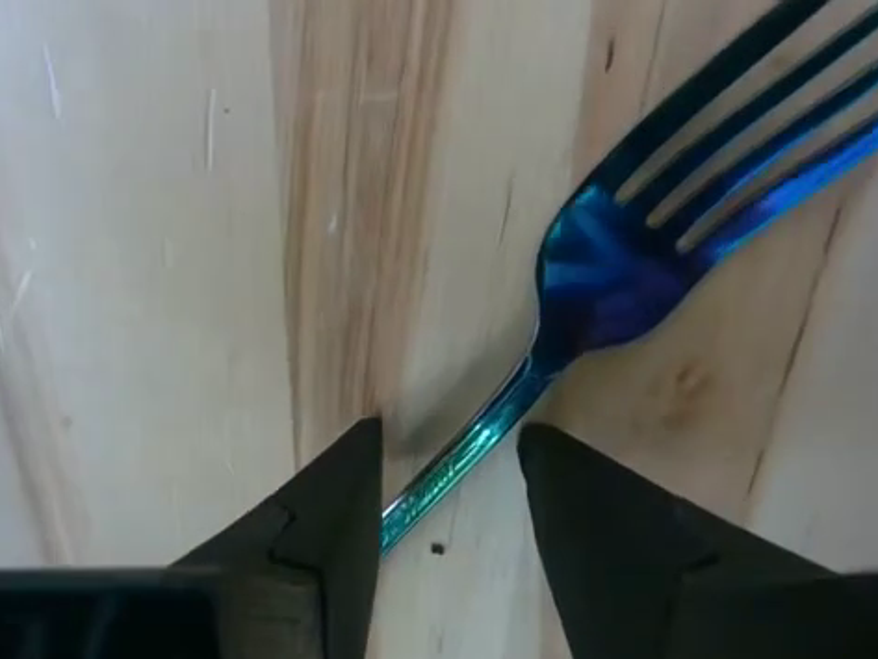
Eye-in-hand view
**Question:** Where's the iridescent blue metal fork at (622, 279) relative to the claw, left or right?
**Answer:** Easy: right.

